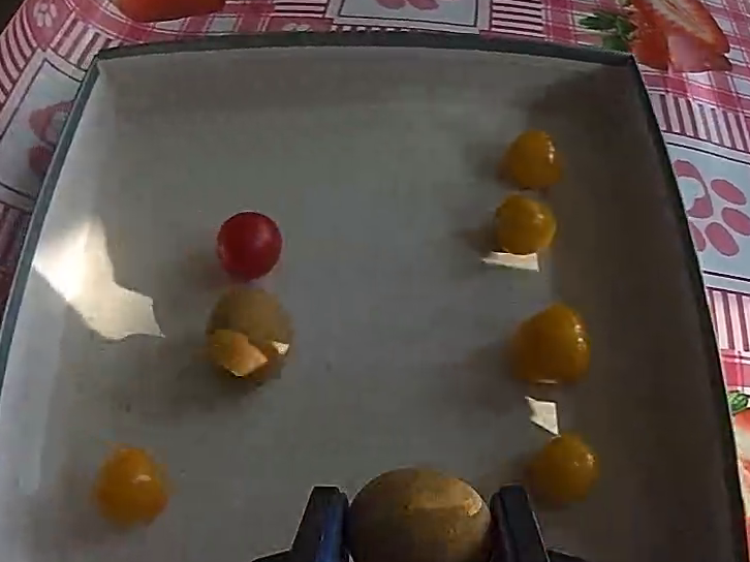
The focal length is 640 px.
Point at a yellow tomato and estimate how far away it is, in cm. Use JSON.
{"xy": [130, 486], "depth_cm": 15.9}
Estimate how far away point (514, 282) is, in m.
0.209
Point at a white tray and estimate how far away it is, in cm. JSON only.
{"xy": [373, 91], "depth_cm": 23.2}
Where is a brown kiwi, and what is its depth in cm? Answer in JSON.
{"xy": [422, 535], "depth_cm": 10.6}
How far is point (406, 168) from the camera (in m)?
0.226
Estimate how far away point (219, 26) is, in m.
0.266
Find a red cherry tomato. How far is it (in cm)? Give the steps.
Location: (249, 243)
Edges: (218, 256), (281, 235)
Span in pixels = sqrt((281 - 218)^2 + (256 - 235)^2) = 66 px
True span: about 2.1 cm
Distance = focal length * true span / span in pixels = 640 * 2.1 / 66 = 20.4 cm
